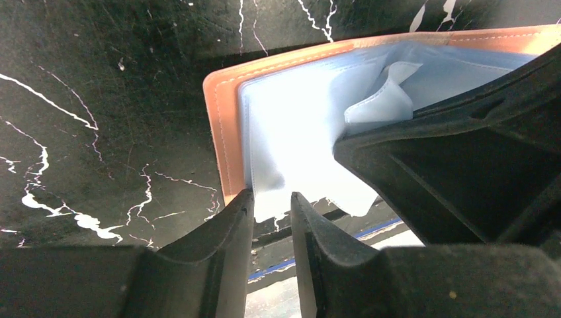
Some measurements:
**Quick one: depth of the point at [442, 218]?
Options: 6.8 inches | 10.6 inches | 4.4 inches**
4.4 inches

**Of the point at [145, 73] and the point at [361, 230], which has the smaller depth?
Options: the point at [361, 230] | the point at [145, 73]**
the point at [145, 73]

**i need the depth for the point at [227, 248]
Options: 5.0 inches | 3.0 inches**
3.0 inches

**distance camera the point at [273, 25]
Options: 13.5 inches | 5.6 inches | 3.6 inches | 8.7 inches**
3.6 inches

